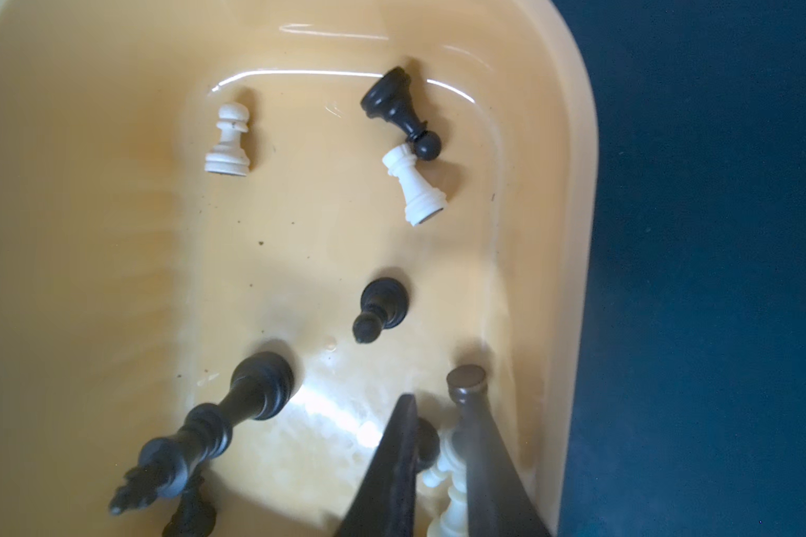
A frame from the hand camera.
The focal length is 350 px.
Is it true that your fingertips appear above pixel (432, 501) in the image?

yes

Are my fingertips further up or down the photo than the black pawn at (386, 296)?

down

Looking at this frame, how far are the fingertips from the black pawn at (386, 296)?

around 5.3 cm

